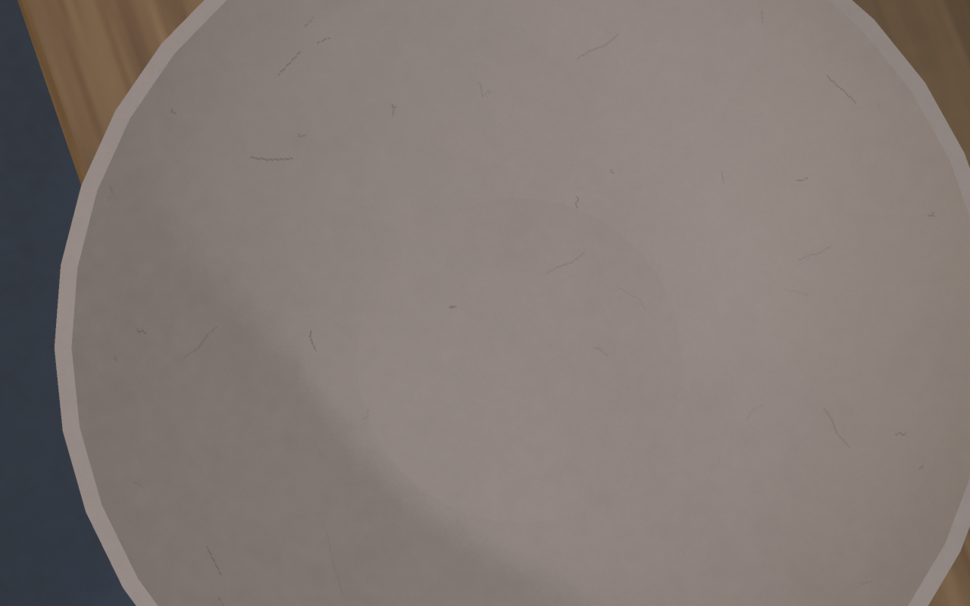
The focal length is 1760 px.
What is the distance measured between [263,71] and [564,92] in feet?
0.210

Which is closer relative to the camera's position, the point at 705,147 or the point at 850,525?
the point at 850,525

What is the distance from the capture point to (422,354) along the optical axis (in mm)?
367

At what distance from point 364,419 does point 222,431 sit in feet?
0.103

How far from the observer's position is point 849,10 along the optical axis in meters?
0.323

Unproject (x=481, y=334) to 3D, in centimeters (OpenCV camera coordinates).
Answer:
(-0.1, 0.7, 36.8)

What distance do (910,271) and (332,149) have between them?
0.388 feet

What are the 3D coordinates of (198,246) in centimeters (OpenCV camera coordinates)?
(-5.6, -1.1, 34.8)

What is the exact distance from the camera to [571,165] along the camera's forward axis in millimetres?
372

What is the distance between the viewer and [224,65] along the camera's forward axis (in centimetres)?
33.4

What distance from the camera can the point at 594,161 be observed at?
14.62 inches

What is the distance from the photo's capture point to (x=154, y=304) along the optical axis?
13.36 inches

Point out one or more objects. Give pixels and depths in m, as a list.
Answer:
- bowl [522,309]: 0.369 m

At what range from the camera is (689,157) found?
36.6 centimetres

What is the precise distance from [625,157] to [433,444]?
72 mm

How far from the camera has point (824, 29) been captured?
0.330 m

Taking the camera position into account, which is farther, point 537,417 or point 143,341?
point 537,417

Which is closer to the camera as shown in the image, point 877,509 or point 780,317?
point 877,509
